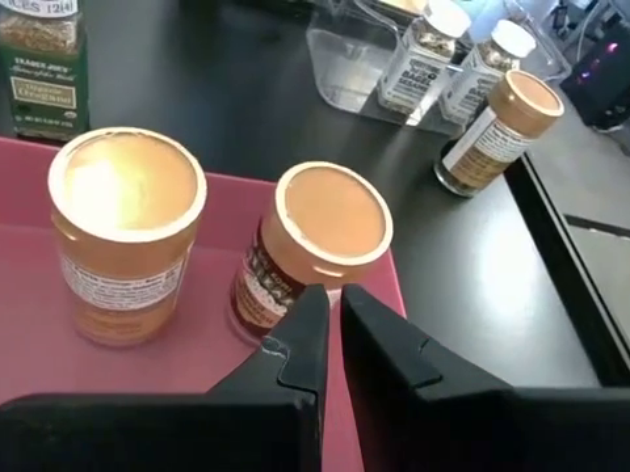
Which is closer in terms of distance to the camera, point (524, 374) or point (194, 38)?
point (524, 374)

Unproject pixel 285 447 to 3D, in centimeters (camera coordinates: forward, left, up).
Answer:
(3.5, 0.2, -1.7)

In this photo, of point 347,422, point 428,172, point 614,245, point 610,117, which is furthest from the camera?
point 610,117

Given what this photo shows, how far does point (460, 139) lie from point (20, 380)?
1.256 ft

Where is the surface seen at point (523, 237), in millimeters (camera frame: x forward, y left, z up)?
(435, -209, -2)

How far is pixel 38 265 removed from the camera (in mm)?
239

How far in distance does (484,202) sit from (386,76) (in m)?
0.166

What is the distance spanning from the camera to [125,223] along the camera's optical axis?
0.495ft

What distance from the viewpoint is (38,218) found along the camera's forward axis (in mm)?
243

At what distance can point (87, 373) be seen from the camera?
21.9 centimetres

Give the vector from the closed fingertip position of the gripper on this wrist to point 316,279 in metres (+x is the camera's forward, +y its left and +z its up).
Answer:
(0.077, 0.006, -0.001)

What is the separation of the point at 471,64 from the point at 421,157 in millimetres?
115

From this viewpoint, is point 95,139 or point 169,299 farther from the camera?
point 169,299

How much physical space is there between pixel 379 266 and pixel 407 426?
0.197 meters

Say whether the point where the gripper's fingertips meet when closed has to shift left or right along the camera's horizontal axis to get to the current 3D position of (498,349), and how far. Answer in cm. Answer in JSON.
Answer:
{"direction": "right", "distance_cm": 13.6}

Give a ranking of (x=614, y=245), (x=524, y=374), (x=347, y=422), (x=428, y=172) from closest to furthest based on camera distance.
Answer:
(x=347, y=422) → (x=524, y=374) → (x=428, y=172) → (x=614, y=245)

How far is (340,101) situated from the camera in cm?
43.8

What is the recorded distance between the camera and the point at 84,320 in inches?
8.04

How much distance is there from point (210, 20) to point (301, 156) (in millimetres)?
198

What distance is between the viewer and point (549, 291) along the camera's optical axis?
15.85 inches

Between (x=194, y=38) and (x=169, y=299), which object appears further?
(x=194, y=38)

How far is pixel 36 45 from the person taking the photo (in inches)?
8.98

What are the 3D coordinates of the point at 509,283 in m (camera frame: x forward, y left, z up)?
(0.387, -0.174, -0.043)

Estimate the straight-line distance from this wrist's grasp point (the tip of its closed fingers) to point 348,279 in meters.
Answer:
0.080

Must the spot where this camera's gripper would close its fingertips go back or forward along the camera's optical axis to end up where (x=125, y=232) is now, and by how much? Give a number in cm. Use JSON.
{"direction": "forward", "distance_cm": 3.9}

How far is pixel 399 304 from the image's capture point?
0.776 ft

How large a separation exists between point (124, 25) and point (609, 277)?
2.274 m
